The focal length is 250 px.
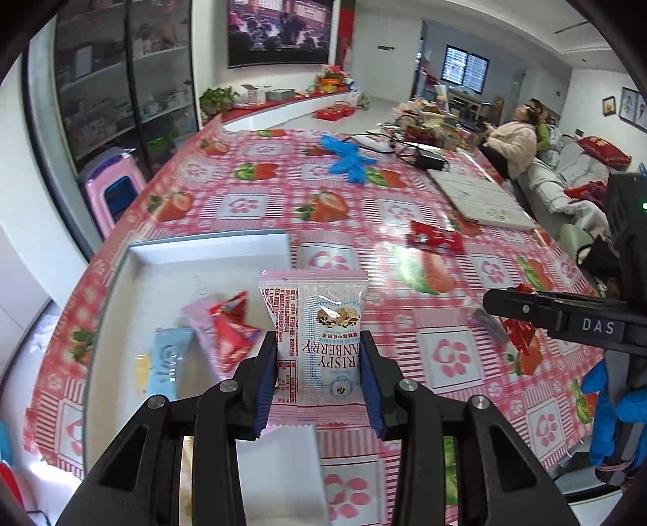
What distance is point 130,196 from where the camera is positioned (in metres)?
0.93

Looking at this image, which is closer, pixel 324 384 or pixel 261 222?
pixel 324 384

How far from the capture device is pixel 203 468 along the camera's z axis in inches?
1.65

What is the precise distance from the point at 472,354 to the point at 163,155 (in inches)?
69.06

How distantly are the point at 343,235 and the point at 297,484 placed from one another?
11.29 inches

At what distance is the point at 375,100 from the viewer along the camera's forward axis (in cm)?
371.9

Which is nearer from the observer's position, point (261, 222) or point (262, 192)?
point (261, 222)

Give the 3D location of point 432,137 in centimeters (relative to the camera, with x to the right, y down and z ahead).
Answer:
(62.5, -75.8, 110.2)

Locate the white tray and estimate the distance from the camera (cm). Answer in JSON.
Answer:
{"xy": [210, 247], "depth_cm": 26.5}

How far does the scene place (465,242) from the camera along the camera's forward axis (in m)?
0.34

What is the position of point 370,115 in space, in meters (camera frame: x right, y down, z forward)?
(0.717, -2.185, 2.804)

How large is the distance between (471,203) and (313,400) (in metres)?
0.48

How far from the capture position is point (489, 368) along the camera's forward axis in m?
0.21

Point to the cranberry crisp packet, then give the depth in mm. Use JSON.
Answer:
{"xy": [318, 336], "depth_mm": 115}

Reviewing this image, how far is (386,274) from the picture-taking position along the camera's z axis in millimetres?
286

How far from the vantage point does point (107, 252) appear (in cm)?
22.4

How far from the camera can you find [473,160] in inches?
23.42

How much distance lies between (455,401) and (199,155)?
56.3 centimetres

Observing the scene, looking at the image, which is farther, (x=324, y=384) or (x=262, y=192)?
(x=262, y=192)
